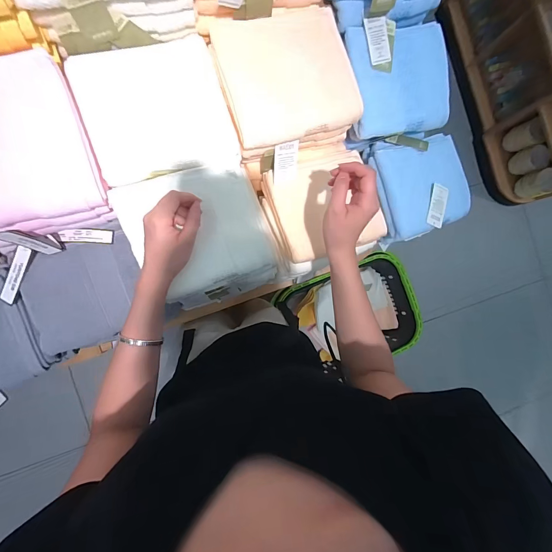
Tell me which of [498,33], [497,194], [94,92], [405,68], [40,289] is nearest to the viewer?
[94,92]

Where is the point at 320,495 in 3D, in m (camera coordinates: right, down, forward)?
(0.029, 0.146, 0.207)

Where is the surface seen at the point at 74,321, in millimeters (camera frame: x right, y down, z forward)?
(-312, 71, 483)

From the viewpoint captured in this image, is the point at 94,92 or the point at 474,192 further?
the point at 474,192

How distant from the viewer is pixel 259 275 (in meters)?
0.561

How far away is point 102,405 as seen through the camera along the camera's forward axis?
0.383 m

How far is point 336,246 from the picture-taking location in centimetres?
42.2

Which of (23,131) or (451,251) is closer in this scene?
(23,131)

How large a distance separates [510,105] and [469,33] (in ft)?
1.476

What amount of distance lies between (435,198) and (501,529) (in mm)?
517

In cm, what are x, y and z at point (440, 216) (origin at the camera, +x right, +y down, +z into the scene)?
(30.7, -11.1, 58.1)

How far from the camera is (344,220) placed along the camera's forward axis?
0.399m

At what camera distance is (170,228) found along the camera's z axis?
15.40 inches

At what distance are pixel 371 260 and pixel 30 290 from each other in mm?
979

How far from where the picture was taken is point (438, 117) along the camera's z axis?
0.544 metres

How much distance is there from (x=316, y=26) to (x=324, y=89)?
8.8 centimetres

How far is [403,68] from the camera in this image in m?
0.520

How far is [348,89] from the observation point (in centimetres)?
45.6

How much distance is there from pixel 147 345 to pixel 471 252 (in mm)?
1900

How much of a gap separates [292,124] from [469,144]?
173.1 centimetres

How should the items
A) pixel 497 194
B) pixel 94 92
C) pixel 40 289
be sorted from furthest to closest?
pixel 497 194, pixel 40 289, pixel 94 92

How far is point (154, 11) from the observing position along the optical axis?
1.278ft
